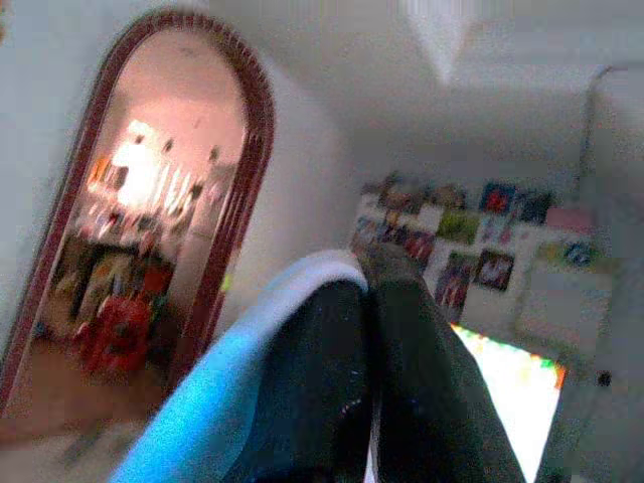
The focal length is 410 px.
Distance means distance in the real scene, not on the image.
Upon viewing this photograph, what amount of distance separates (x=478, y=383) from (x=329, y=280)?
29mm

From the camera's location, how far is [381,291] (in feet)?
0.238

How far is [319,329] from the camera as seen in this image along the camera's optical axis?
0.063 metres

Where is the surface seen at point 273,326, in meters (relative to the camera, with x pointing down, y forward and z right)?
(0.015, 0.067, -0.008)

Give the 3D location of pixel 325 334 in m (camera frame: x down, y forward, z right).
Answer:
(0.015, 0.062, 0.001)

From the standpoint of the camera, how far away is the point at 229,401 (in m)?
0.064

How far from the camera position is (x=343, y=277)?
0.245ft

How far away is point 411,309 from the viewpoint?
0.223 ft

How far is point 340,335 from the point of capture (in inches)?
2.46

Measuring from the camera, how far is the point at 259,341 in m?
0.066

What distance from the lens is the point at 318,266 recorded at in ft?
0.248
